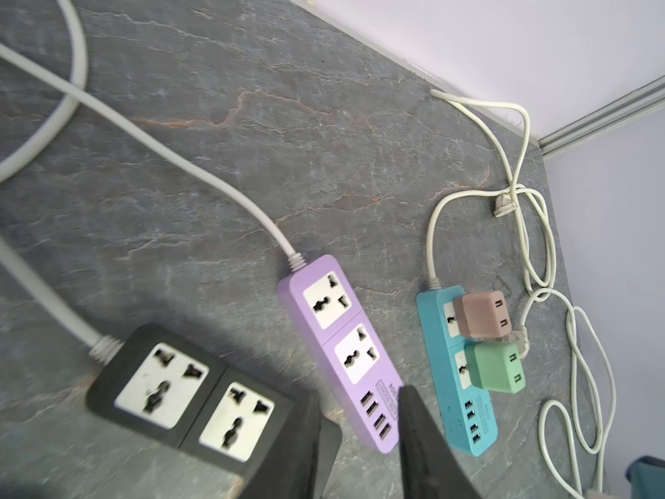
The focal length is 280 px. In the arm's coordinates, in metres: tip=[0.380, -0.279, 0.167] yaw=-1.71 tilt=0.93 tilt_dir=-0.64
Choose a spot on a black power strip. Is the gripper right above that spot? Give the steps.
Black power strip: at (192, 389)
Going straight down, the gripper lands at: (255, 374)
Gap right in the image ≈ -0.038 m
Gap up in the image ≈ -0.005 m
Image right, in the arm's axes = (cos(yaw), sin(yaw)) = (cos(-1.71), sin(-1.71)) = (-0.139, -0.990)
Image up, in the arm's axes = (-sin(yaw), cos(yaw)) = (0.990, -0.139)
Move = gap right × image right + gap up × image up = -0.038 × (-0.139, -0.990) + (-0.005) × (0.990, -0.139) = (0.000, 0.038) m
Target = tip + move = (0.380, -0.279) + (0.000, 0.038) = (0.380, -0.241) m
Distance to move = √(0.000² + 0.038²) = 0.038 m
Lined up (within 0.02 m)? 0.038 ≥ 0.02, so no
